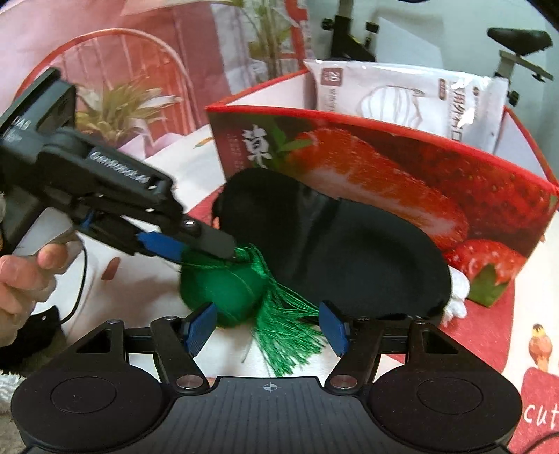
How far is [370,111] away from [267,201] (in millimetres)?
205

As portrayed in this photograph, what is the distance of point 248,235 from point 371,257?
9.9cm

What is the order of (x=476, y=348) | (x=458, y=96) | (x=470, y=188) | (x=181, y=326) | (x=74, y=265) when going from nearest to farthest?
(x=181, y=326)
(x=470, y=188)
(x=476, y=348)
(x=458, y=96)
(x=74, y=265)

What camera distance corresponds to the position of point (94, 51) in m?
0.285

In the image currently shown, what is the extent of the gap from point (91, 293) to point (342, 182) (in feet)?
0.946

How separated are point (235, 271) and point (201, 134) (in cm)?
44.0

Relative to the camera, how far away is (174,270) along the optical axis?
25.5 cm

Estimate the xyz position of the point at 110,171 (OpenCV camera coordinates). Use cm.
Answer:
(-7.7, -3.5, 10.6)

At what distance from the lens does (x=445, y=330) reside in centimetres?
16.3

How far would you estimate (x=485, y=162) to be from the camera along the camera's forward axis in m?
0.105

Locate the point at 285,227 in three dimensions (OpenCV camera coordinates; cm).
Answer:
(1.2, -1.2, 19.3)

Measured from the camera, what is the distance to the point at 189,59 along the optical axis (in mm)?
443

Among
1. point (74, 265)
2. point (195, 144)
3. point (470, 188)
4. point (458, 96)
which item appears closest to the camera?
point (470, 188)

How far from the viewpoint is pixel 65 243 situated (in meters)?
0.128

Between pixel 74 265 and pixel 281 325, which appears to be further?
pixel 74 265

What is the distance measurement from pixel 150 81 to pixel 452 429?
1.927 feet

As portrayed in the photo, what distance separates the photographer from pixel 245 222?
0.213m

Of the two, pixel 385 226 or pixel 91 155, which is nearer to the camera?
pixel 91 155

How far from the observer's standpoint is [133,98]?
0.397 m

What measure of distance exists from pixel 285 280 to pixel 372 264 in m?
0.065

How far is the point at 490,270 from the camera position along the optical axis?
0.143 m

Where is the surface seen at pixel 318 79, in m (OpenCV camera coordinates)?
(0.067, -0.222, 0.299)

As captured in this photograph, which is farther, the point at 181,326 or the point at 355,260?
the point at 355,260
